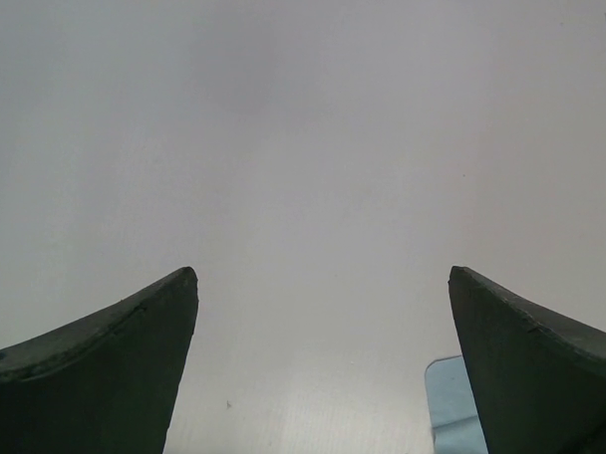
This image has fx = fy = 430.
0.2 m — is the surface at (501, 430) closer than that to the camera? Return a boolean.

true

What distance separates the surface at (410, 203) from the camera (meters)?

0.338 m, roughly.

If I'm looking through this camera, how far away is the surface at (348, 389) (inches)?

Looks like 13.0 in.

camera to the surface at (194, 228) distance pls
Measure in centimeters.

Its depth is about 32.6 cm.

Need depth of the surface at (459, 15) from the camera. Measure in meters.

0.346 m.

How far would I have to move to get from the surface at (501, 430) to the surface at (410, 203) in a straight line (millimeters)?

It's about 248 mm.

